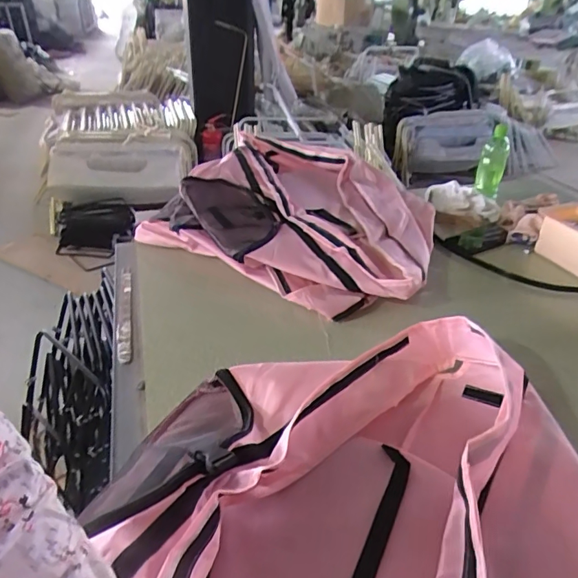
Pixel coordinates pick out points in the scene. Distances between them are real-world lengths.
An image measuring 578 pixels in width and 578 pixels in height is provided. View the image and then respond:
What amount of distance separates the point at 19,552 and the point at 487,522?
416 mm

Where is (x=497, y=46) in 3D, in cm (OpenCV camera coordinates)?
(97.8, -113.8, 217.8)

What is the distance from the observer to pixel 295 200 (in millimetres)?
1007

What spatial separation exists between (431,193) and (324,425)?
2.551 ft

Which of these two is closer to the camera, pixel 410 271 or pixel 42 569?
pixel 42 569

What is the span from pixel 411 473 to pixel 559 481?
0.149m

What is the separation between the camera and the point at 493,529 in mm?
462

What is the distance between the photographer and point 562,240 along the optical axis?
88.6 centimetres

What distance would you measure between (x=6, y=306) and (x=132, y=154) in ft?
3.511

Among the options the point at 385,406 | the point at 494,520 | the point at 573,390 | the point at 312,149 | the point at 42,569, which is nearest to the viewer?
the point at 42,569

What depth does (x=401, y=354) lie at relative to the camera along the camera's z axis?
65.3 cm

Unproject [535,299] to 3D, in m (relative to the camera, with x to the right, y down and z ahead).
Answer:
(0.450, 0.018, 0.851)

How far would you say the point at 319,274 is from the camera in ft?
2.688

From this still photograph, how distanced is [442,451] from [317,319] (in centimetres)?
29.9

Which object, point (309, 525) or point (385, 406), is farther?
point (385, 406)

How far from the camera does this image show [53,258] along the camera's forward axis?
2.372m

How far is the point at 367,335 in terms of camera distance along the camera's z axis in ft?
2.537

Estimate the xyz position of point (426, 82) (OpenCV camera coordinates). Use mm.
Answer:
(716, -1076, 2421)

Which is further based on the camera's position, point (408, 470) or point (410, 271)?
point (410, 271)

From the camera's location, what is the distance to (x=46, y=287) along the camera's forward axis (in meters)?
2.179

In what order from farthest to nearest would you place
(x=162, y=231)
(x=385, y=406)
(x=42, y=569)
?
1. (x=162, y=231)
2. (x=385, y=406)
3. (x=42, y=569)

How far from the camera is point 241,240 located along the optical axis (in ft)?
2.828

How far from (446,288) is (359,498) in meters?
0.499
